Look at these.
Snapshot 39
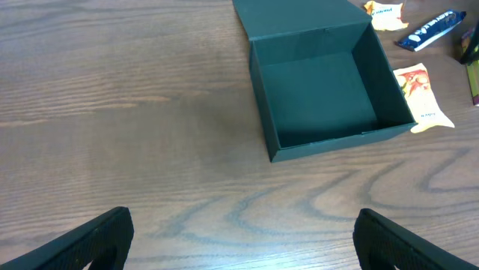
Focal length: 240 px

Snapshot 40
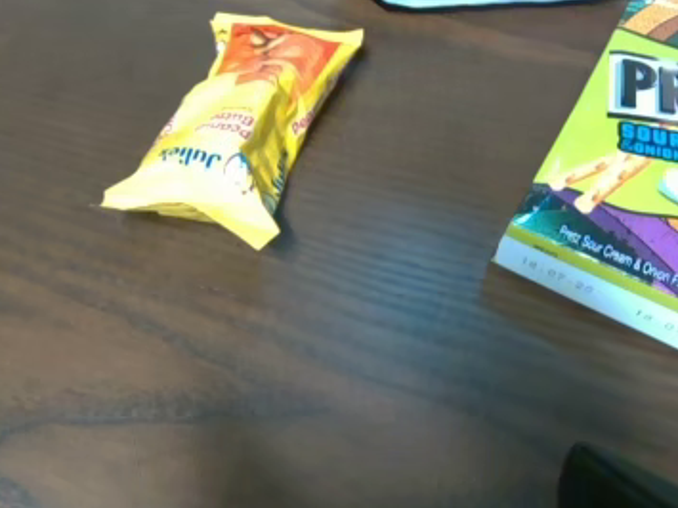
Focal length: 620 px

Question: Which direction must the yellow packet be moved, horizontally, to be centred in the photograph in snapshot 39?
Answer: Left.

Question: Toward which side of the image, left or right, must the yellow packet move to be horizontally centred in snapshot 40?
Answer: Right.

